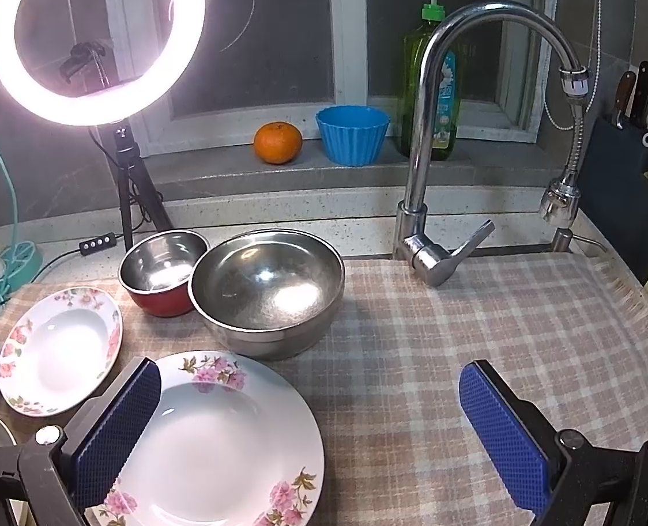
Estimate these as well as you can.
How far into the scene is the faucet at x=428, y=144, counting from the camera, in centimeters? 34.0 centimetres
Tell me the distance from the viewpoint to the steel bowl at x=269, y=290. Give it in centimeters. 36.5 centimetres
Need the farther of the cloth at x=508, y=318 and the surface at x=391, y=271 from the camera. the surface at x=391, y=271
